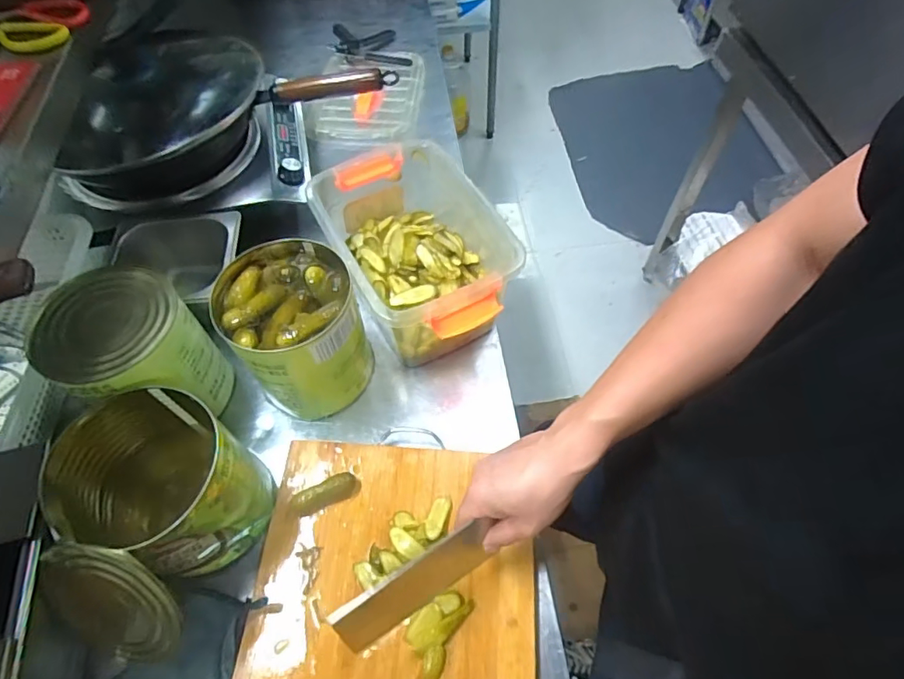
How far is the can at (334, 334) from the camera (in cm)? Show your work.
Edges: (243, 252), (357, 399)
Physical size: about 22.9 cm
Apparent size = sqrt((357 - 243)^2 + (399 - 252)^2) = 186 px
Focal length: about 520 px
Distance = focal length * physical size / apparent size = 520 * 22.9 / 186 = 64.0 cm
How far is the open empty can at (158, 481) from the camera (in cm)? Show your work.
Edges: (38, 485), (276, 484)
Physical size: about 24.6 cm
Apparent size = sqrt((276 - 38)^2 + (485 - 484)^2) = 238 px
Distance = focal length * physical size / apparent size = 520 * 24.6 / 238 = 53.7 cm
